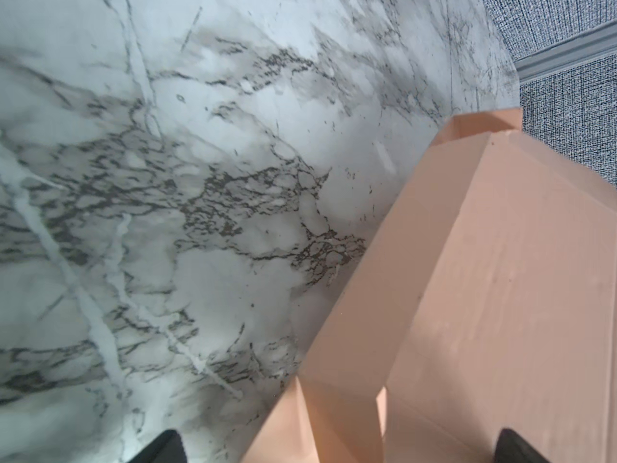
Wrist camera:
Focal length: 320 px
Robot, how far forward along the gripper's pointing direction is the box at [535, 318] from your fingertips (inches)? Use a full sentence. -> Only counting the approach direction, the box at [535, 318] is forward of the fingertip plane by 1.5in.
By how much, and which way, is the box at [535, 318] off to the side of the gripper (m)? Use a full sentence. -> I need to move sideways to line up with the box at [535, 318], and the move is 0.076m to the right.
